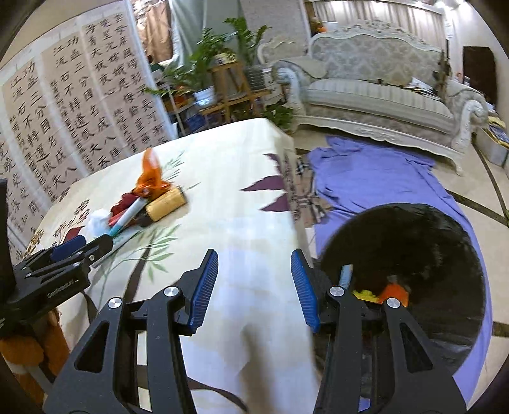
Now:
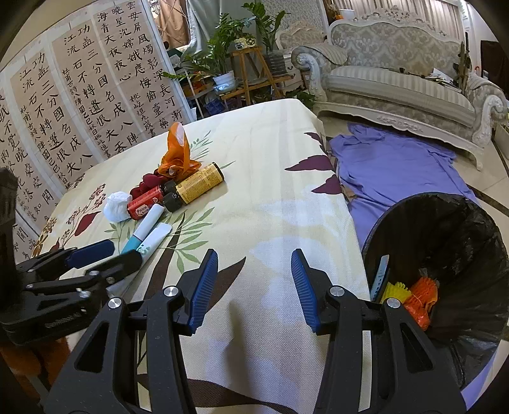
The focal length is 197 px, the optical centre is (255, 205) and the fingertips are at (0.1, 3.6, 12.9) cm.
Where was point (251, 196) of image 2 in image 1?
[210, 214]
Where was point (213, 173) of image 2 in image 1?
[178, 195]
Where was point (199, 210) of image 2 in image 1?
[167, 226]
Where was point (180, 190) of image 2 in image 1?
[150, 209]
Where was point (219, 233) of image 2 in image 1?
[182, 246]
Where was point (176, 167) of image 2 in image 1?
[150, 187]
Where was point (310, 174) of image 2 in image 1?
[262, 194]
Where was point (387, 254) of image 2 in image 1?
[350, 263]
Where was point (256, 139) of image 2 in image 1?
[220, 161]
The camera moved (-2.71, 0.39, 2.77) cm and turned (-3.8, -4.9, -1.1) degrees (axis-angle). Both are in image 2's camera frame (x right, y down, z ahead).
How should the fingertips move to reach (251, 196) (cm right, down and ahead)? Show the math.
In image 1: (210, 214)
Lens distortion: small
With the camera's turn undone = (210, 214) rotated by (3.8, 4.9, 1.1) degrees = (227, 200)
Shift in x = 227 - 251 = -24 px
Pixels from centre = 227 - 255 = -28 px
Depth = (focal length · move right - pixels from centre · move ahead) / shift = (197 · (-2.71) - (-28) · 2.77) / (-24) = (-533.87 - (-77.56)) / (-24) = -456.31 / (-24) = 19.0 cm
Right of the camera = (x - centre x) · depth / focal length = (251 - 255) · 19.0 / 197 = -0.4 cm
Down from the camera = (y - centre y) · depth / focal length = (196 - 205) · 19.0 / 197 = -0.9 cm
From the fingertips = (right, down, depth) - fingertips = (-0.4, -0.9, 19.0) - (0.1, 3.6, 12.9) = (-0.5, -4.5, 6.1) cm
Would the fingertips close on that exact spot? no
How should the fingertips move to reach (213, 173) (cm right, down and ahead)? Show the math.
In image 1: (178, 195)
Lens distortion: too large to triangulate
Depth ≈ 20.3 cm
Right of the camera = (x - centre x) · depth / focal length = (213 - 255) · 20.3 / 197 = -4.3 cm
Down from the camera = (y - centre y) · depth / focal length = (173 - 205) · 20.3 / 197 = -3.3 cm
From the fingertips = (right, down, depth) - fingertips = (-4.3, -3.3, 20.3) - (0.1, 3.6, 12.9) = (-4.4, -6.9, 7.4) cm
Would the fingertips close on that exact spot? no
